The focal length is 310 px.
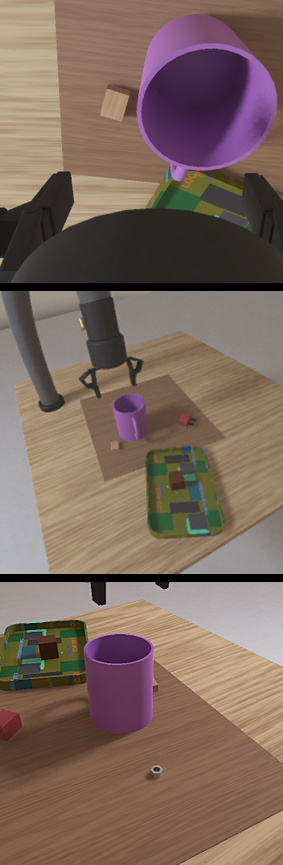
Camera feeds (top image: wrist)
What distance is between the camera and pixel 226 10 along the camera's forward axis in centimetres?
26.4

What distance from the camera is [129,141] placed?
13.29 inches

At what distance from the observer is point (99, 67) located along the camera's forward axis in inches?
11.72

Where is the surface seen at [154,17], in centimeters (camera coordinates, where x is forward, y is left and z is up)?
(27.1, -1.2, 10.8)

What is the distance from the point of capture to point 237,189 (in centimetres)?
33.9

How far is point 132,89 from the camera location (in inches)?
12.09

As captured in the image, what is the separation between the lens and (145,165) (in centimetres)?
35.2

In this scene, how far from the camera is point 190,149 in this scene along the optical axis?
9.48 inches

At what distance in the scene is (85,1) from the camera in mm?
269

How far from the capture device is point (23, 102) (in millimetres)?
324

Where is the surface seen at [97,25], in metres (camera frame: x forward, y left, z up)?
(0.278, 0.039, 0.103)

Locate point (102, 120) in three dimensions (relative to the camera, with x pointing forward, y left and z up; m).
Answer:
(0.327, 0.040, 0.022)
